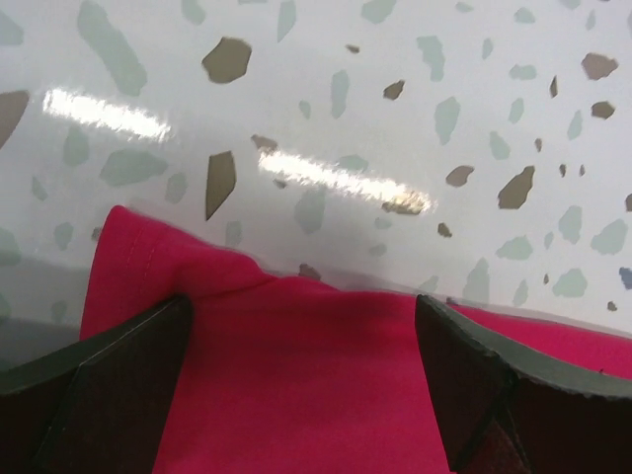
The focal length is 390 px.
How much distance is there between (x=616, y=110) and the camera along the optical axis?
0.612 feet

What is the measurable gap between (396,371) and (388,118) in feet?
0.361

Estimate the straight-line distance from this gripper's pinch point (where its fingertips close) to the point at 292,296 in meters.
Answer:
0.008

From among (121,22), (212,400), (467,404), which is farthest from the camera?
(212,400)

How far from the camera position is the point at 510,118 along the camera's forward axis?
6.81 inches

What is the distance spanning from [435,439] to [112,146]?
18.8cm

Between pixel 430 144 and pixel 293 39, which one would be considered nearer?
pixel 293 39

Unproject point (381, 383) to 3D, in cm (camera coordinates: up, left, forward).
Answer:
(-6.4, -2.6, 17.1)

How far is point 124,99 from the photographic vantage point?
0.134 metres

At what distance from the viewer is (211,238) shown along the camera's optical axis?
5.90 inches

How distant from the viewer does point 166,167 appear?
14.1 centimetres

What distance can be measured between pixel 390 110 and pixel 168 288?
0.113m

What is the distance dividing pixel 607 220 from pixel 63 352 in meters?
0.238

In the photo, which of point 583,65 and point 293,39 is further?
point 583,65

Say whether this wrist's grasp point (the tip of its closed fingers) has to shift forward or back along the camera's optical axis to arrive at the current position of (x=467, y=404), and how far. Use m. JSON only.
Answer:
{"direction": "back", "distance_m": 0.051}

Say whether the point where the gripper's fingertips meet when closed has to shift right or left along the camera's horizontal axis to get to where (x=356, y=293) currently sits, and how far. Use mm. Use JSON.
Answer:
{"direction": "right", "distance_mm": 23}

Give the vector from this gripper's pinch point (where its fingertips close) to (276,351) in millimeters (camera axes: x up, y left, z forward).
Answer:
(-21, 11, 9)

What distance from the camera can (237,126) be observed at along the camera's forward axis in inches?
5.71

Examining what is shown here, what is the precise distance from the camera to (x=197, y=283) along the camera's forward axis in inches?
5.70

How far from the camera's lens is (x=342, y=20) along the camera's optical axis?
0.148m

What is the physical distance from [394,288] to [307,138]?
0.076 metres

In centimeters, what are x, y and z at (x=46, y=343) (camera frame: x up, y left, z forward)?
(-3.8, 10.2, 14.1)

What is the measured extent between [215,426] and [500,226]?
0.153 m

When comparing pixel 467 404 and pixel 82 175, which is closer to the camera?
pixel 467 404

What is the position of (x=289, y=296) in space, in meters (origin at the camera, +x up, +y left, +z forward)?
(-0.023, 0.013, 0.154)

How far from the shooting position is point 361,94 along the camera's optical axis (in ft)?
0.507

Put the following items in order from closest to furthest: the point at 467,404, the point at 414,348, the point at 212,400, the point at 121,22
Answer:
the point at 467,404 < the point at 121,22 < the point at 212,400 < the point at 414,348
